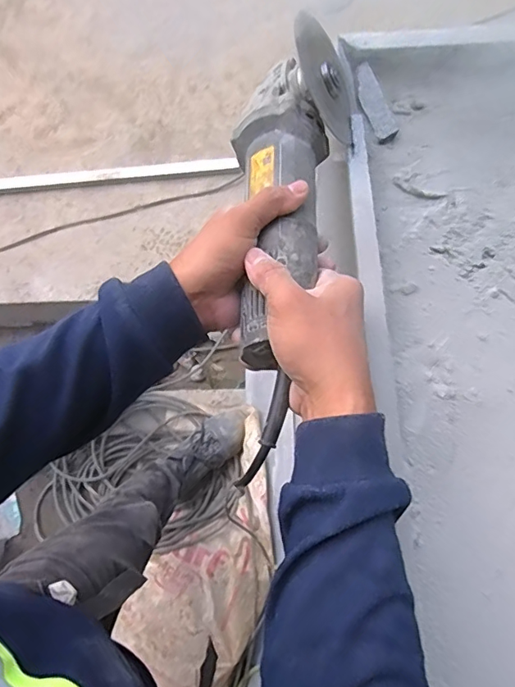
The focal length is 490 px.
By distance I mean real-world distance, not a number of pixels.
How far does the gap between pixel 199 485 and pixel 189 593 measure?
10.50 inches

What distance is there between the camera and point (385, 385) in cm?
36.4

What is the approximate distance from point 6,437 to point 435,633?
1.052ft

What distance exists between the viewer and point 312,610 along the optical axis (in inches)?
10.10

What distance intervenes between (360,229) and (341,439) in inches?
7.73

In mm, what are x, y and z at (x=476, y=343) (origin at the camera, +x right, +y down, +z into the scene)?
(182, 0, 404)

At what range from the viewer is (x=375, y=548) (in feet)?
0.848

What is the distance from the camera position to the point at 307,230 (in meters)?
0.354

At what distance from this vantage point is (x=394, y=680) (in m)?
0.236

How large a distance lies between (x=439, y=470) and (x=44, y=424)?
29.0 centimetres

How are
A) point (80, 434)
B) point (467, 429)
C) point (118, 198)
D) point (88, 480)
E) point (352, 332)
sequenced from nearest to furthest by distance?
point (352, 332), point (80, 434), point (467, 429), point (88, 480), point (118, 198)

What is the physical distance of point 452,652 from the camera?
0.340m

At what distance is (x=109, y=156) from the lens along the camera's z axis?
5.570 feet

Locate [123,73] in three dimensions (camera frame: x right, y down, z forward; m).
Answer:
(-0.481, -0.970, 1.742)

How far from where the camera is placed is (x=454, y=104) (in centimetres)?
46.5

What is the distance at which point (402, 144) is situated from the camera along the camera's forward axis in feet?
1.503

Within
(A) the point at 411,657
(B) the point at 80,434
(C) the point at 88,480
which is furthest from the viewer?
(C) the point at 88,480

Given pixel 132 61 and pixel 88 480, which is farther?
pixel 132 61

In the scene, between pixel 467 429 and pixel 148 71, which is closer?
pixel 467 429

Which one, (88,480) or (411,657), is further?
(88,480)

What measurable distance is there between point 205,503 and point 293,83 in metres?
1.073

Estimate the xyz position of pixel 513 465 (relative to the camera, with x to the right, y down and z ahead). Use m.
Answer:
(0.200, 0.095, 0.379)

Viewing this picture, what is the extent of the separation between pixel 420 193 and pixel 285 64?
16.2 centimetres
